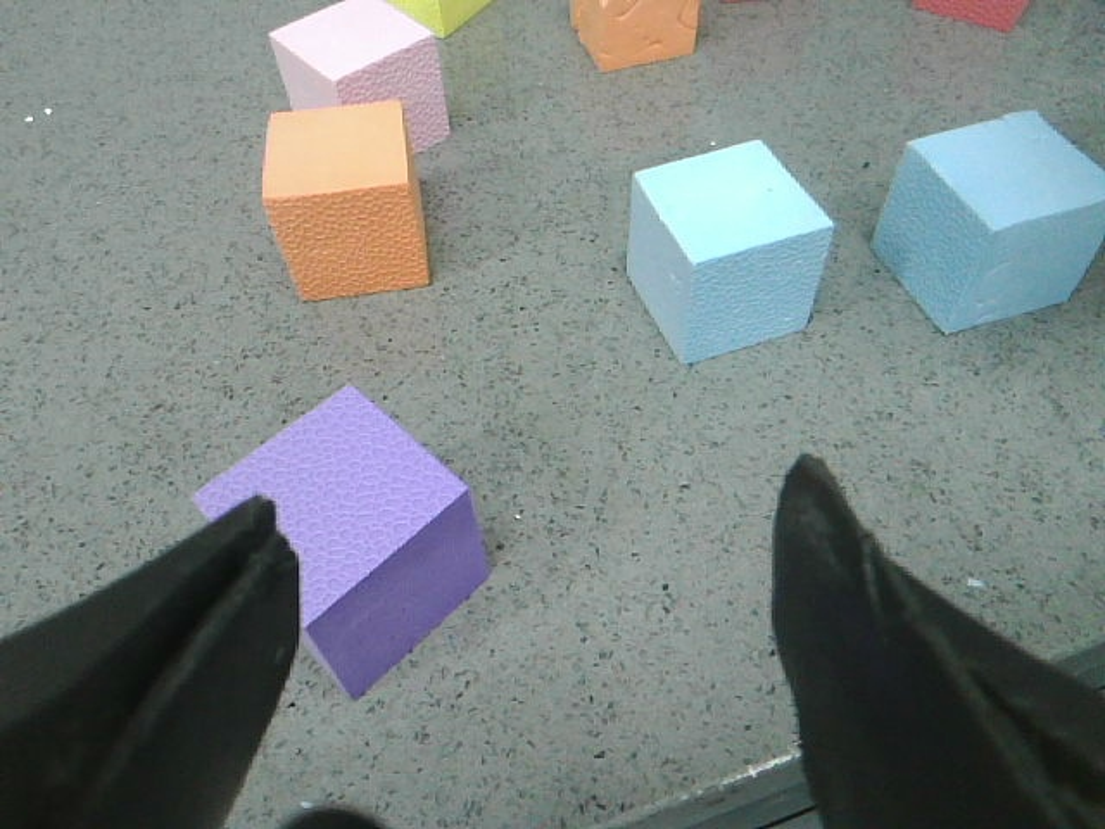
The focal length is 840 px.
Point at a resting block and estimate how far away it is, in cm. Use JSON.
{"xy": [382, 527], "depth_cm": 24.6}
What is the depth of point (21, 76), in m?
0.524
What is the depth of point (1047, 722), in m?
0.067
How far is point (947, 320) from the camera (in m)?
0.354
